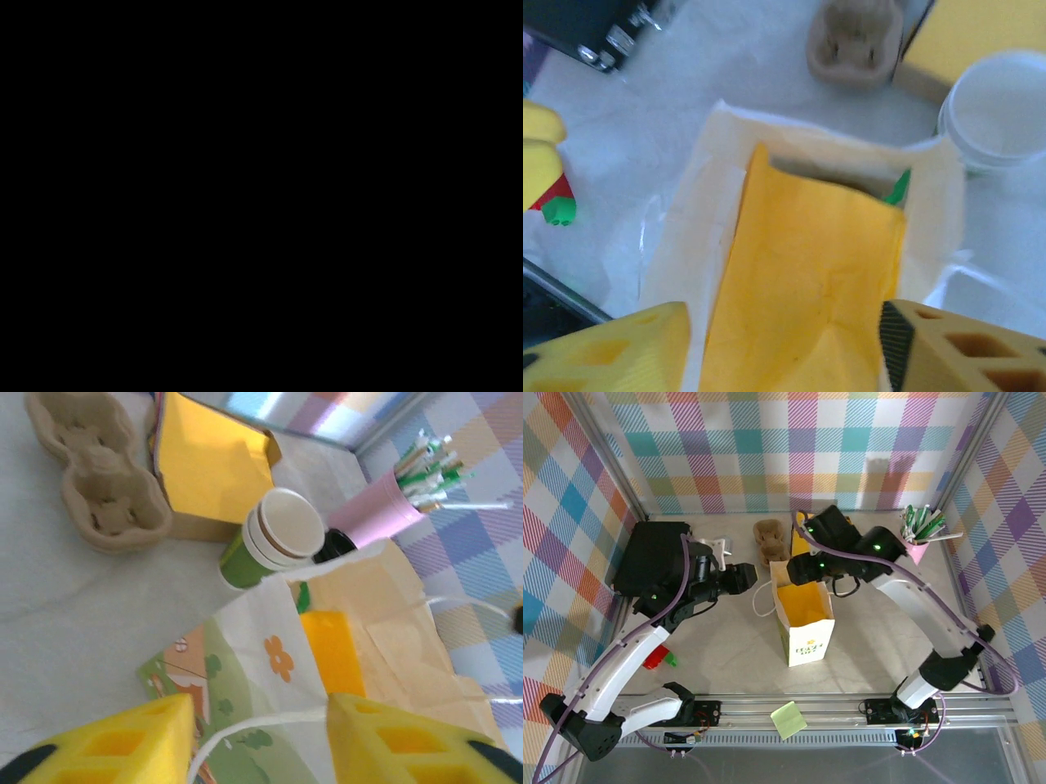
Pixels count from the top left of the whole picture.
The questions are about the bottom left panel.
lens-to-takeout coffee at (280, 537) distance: 34.4 centimeters
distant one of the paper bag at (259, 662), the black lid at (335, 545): the black lid
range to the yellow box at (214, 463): 48.2 centimeters
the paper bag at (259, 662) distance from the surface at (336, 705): 9.9 centimeters
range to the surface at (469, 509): 68.0 centimeters
